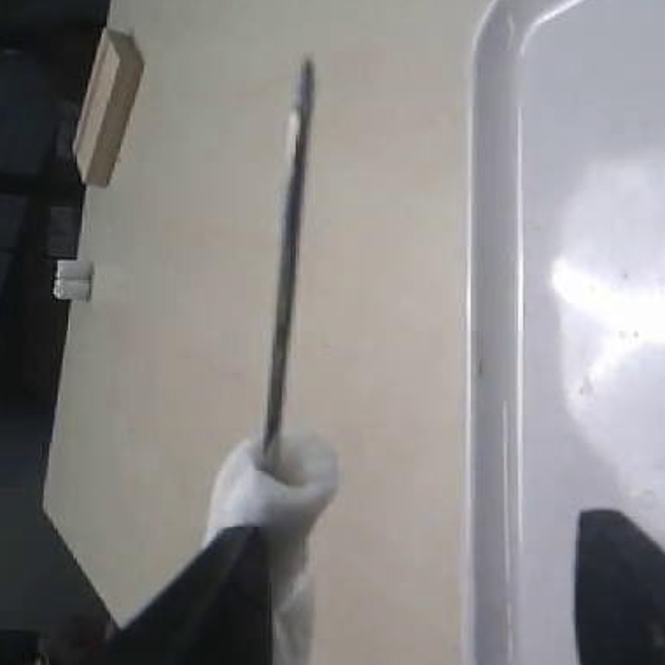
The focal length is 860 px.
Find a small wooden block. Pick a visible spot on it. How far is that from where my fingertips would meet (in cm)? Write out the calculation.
Where the fingertips would meet: pixel (423, 592), depth ≈ 12.0 cm
Small wooden block: pixel (118, 70), depth ≈ 63.6 cm
Forward = object depth - fingertip depth = 63.6 - 12.0 = 51.6 cm
Right of the fingertips ≈ -21.7 cm
Down from the fingertips ≈ -23.8 cm
Straight-line distance = √(forward² + right² + down²) = √(51.6² + (-21.7)² + (-23.8)²) = 60.8 cm
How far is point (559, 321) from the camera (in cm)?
27.4
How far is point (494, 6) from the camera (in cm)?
29.9
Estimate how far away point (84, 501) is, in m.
0.699
